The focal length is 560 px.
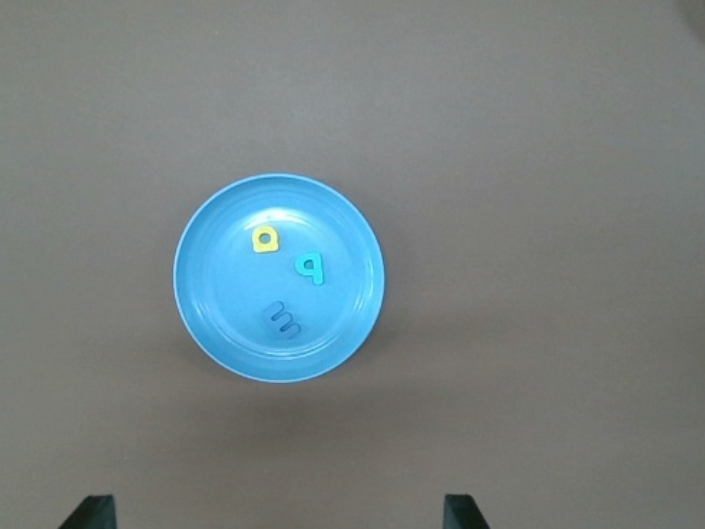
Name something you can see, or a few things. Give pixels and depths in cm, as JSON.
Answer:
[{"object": "blue plate", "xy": [212, 291], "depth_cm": 53.0}]

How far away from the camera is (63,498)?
0.548 meters

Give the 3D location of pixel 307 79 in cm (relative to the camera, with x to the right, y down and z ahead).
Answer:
(-4.3, -17.1, 52.4)

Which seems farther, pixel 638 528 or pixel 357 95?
pixel 638 528

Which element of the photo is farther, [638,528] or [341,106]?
[638,528]

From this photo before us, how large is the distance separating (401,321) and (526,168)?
0.189 m

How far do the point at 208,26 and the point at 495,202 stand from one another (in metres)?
0.315

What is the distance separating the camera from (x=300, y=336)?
0.542 m

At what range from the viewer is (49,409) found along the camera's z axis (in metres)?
0.538

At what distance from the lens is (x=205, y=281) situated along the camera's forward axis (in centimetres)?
52.7

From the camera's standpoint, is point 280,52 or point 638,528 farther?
point 638,528

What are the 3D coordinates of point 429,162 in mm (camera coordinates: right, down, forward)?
(72, -96, 540)

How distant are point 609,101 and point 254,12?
0.342 m

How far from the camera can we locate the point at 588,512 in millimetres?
589

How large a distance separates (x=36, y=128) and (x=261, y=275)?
0.830 feet

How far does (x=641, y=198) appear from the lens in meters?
0.558

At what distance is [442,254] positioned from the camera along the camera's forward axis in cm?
55.0

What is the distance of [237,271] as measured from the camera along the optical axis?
53.3 centimetres
